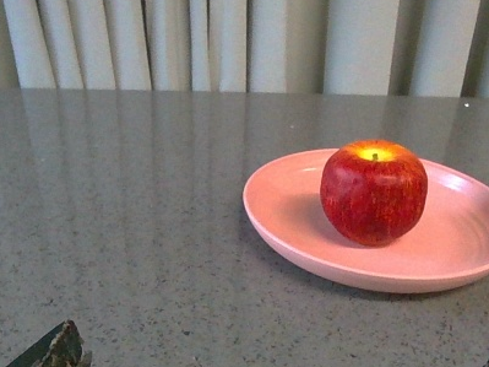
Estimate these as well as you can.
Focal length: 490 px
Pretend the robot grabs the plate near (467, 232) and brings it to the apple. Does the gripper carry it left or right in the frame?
Left.
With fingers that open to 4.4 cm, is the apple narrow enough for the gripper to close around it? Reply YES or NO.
NO.
